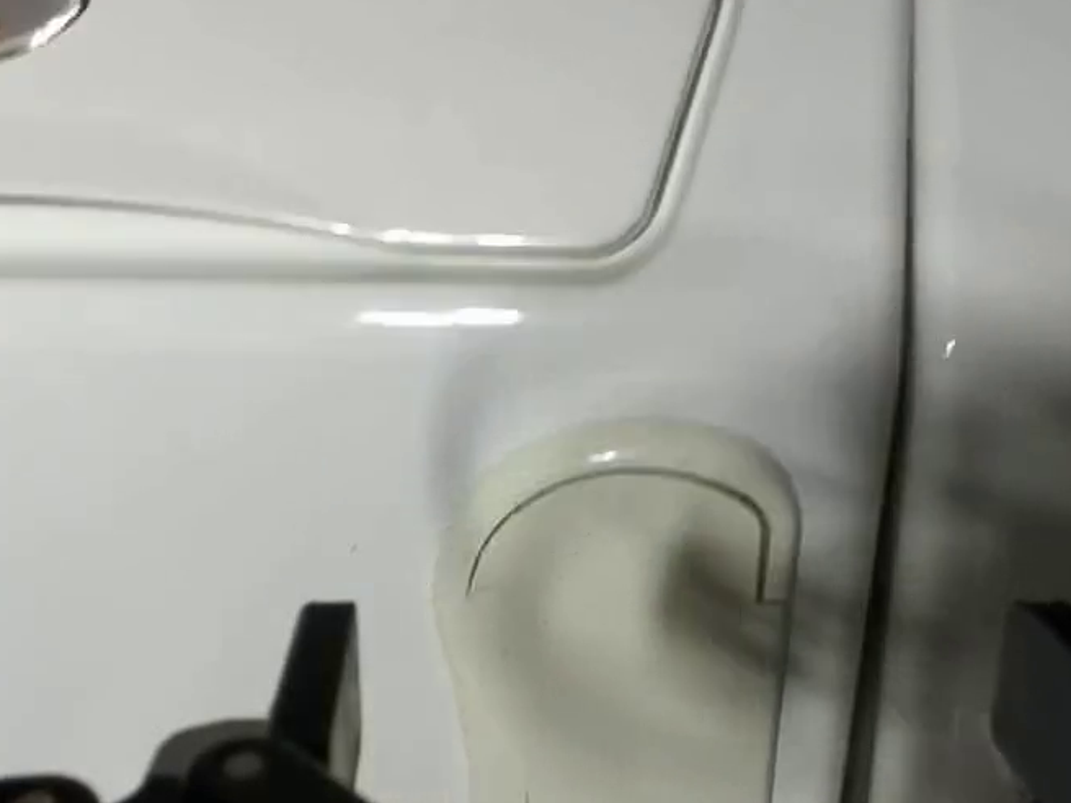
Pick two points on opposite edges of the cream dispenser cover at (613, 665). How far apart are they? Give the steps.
Actual size: about 13.1 cm
Edges: (444, 651), (782, 680)
Size in pixels = sqrt((782 - 444)^2 + (680 - 651)^2) = 339 px
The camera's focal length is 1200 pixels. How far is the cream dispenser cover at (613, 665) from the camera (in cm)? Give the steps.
Depth = focal length * actual size / size in pixels = 1200 * 13.1 / 339 = 46.4 cm
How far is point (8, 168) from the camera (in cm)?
44.6
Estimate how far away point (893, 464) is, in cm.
43.6
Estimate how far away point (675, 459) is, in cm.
43.0
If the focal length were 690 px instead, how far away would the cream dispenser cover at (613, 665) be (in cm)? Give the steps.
Depth = focal length * actual size / size in pixels = 690 * 13.1 / 339 = 26.7 cm
